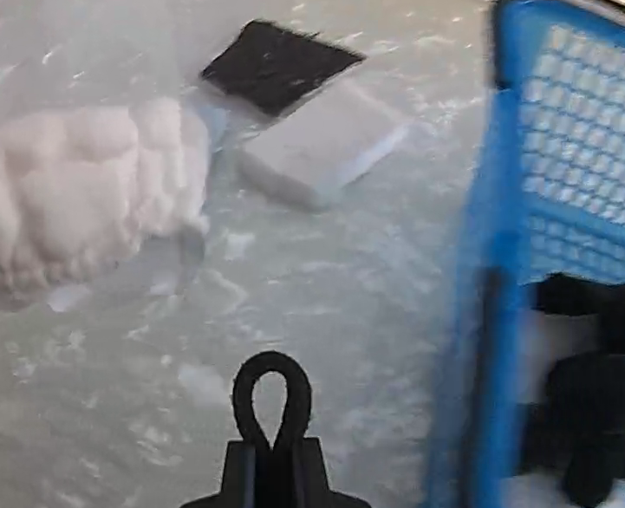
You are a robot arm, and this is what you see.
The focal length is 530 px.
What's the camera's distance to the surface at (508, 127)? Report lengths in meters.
0.164 meters

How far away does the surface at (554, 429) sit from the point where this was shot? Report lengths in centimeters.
16.8 centimeters

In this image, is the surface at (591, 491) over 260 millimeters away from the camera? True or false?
false

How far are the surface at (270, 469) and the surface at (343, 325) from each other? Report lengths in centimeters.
15.6 centimeters

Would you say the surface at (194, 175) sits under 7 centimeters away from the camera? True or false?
false

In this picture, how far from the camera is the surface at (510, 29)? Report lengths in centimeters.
19.7 centimeters

